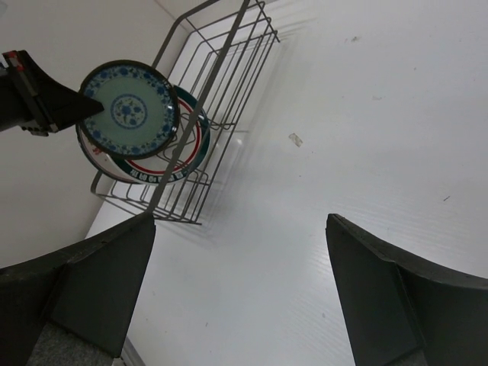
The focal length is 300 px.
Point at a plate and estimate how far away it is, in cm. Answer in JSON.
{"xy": [136, 126], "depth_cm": 46.3}
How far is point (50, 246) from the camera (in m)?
0.741
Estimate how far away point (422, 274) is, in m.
0.072
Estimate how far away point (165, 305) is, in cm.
46.0
